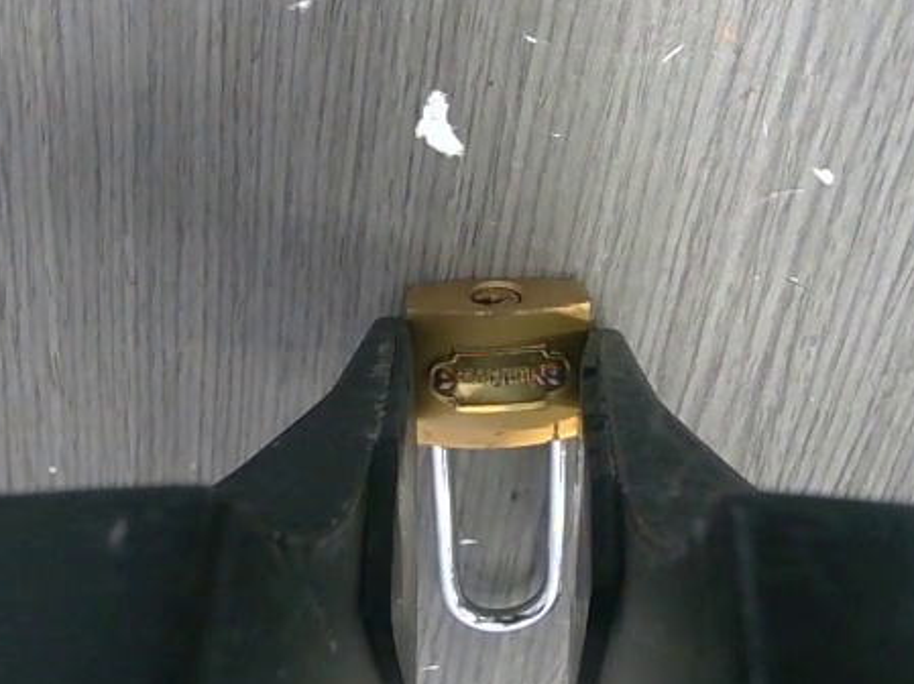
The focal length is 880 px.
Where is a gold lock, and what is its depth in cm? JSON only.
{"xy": [495, 328], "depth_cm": 14.1}
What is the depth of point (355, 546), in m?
0.075
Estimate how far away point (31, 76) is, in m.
0.133
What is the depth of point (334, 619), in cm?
6.6
